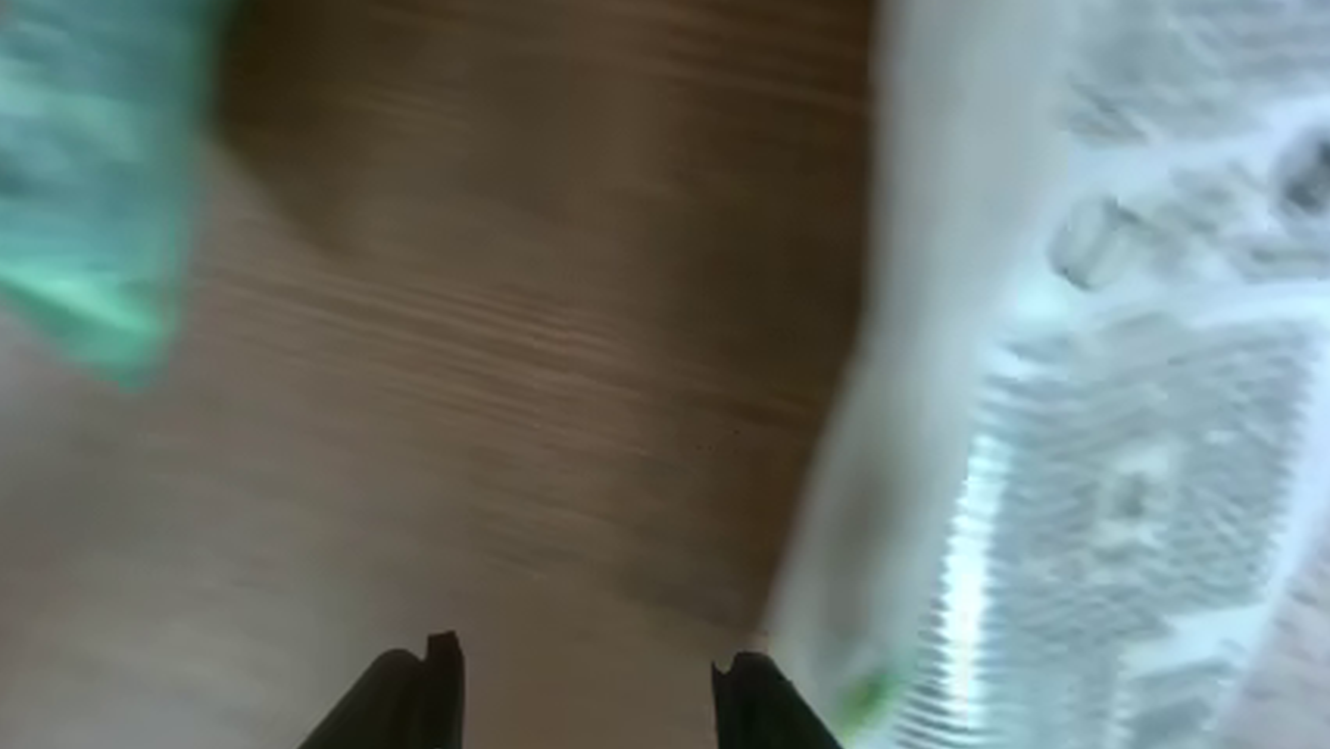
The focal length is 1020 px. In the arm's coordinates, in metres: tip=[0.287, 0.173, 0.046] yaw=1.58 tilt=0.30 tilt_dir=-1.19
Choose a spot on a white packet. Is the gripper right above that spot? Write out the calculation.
White packet: at (1216, 79)
Where the gripper would land: (672, 393)
Offset right in the picture ≈ 0.042 m
Offset up in the picture ≈ 0.059 m
Picture right, in the arm's axes = (cos(yaw), sin(yaw)) = (cos(1.58), sin(1.58)) = (-0.009, 1.000)
Picture up, in the arm's axes = (-sin(yaw), cos(yaw)) = (-1.000, -0.009)
Move = offset right × picture right + offset up × picture up = 0.042 × (-0.009, 1.000) + 0.059 × (-1.000, -0.009) = (-0.059, 0.041) m
Target = tip + move = (0.287, 0.173) + (-0.059, 0.041) = (0.228, 0.214) m
Distance to move = √((-0.059)² + 0.041²) = 0.072 m
Lined up (within 0.02 m)? 0.072 ≥ 0.02, so no
